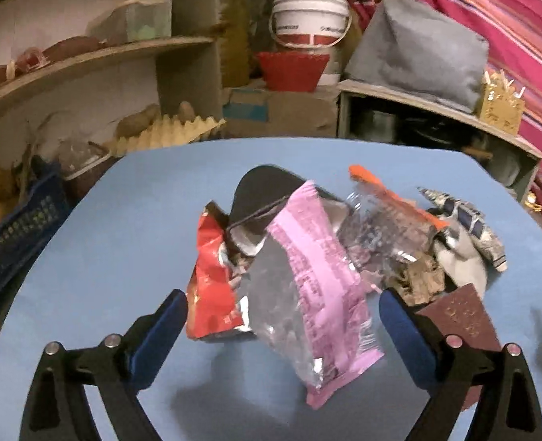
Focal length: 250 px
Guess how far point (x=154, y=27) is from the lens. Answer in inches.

16.2 inches.

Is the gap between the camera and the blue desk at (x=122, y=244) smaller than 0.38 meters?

Yes.

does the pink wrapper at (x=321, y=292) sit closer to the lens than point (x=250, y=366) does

Yes.

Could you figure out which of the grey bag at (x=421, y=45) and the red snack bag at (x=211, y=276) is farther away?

The grey bag.

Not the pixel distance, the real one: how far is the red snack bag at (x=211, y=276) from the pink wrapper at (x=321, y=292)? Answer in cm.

7.5 centimeters.

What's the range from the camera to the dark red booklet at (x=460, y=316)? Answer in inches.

4.8 inches.

